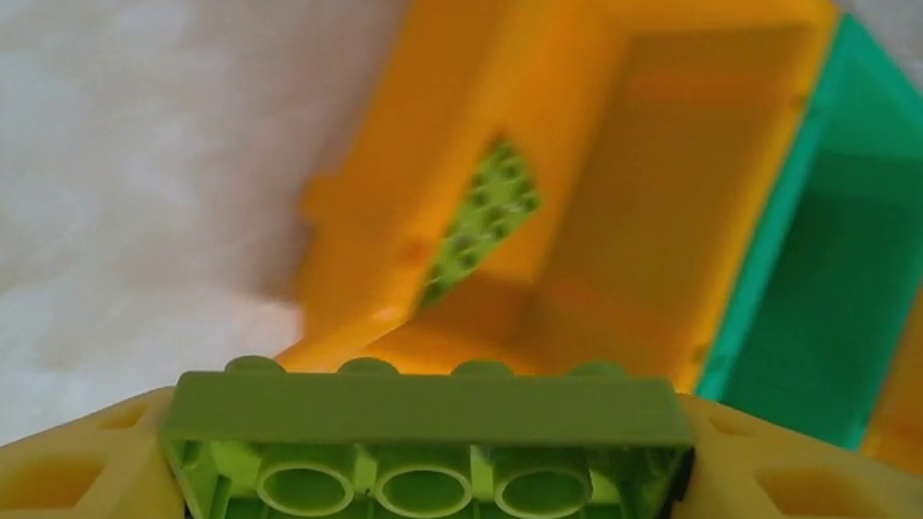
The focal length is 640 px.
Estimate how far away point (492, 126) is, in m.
0.149
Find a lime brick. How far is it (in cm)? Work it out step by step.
Pixel: (430, 468)
Opposite edges: (165, 457), (692, 466)
Span in pixels = √((692 − 165)² + (466 − 457)²) = 527 px
Physical span ≈ 6.0 cm
Distance = focal length × physical span / span in pixels = 640 × 6.0 / 527 = 7.3 cm
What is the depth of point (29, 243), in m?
0.177
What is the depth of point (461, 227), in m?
0.229
